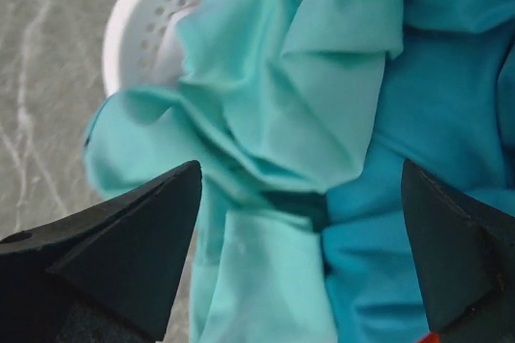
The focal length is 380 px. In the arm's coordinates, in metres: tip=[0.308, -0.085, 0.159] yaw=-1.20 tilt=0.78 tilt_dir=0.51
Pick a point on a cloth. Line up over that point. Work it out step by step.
Cloth: at (473, 105)
Spot straight below the gripper: (314, 153)
Offset right in the picture ≈ 0.078 m
Offset up in the picture ≈ 0.024 m
Picture right, in the arm's axes = (cos(yaw), sin(yaw)) = (cos(-1.20), sin(-1.20)) = (0.362, -0.932)
Picture up, in the arm's axes = (-sin(yaw), cos(yaw)) = (0.932, 0.362)
Move = offset right × picture right + offset up × picture up = 0.078 × (0.362, -0.932) + 0.024 × (0.932, 0.362) = (0.051, -0.064) m
New position = tip + move = (0.308, -0.085) + (0.051, -0.064) = (0.359, -0.149) m
Length of the move = √(0.051² + (-0.064)²) = 0.082 m
Lined up before the move (within 0.02 m)? 0.082 ≥ 0.02, so no
